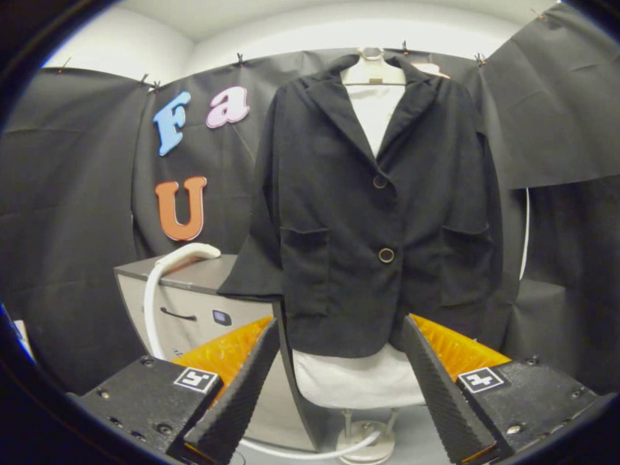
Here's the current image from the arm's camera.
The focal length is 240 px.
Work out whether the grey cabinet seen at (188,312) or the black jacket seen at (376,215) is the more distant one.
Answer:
The grey cabinet
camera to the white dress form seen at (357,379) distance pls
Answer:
372 mm
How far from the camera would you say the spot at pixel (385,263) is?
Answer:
346 mm
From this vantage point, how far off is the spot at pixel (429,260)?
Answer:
333 mm
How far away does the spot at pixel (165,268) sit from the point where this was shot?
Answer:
505 mm
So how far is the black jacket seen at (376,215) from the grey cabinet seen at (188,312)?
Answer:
461 mm
